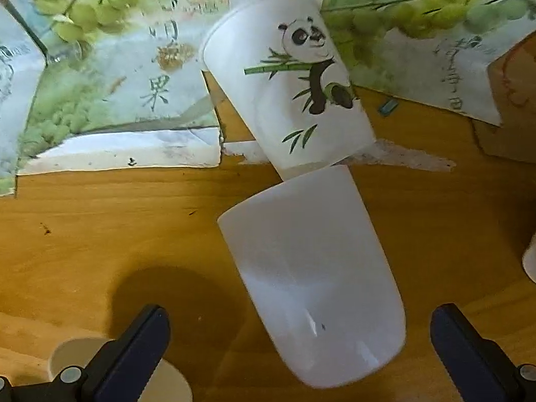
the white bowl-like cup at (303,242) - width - 0.06 m
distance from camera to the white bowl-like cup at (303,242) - 0.12 m
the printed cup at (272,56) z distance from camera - 0.12 m
